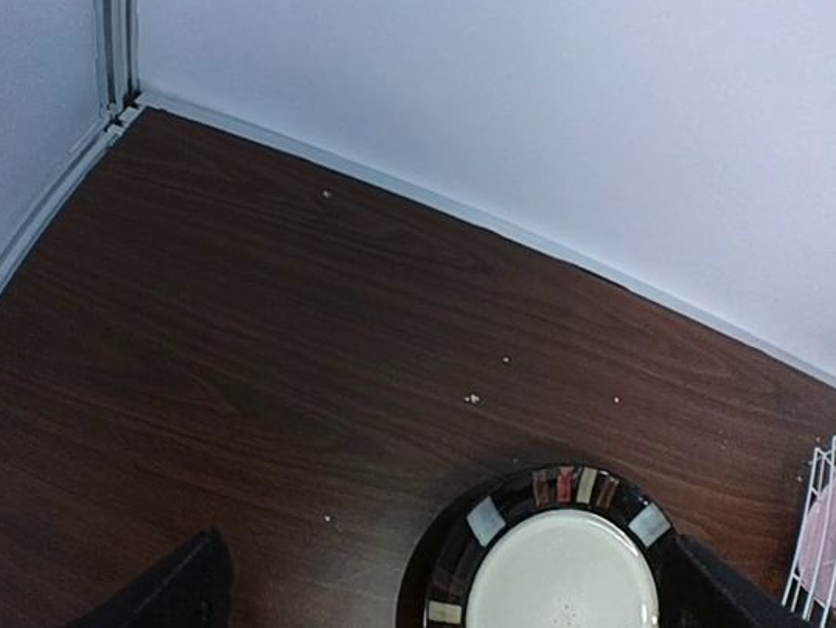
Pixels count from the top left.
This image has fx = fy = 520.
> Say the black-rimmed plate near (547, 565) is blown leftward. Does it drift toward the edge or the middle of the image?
The middle
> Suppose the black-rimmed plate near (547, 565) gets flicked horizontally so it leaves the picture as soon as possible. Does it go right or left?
Right
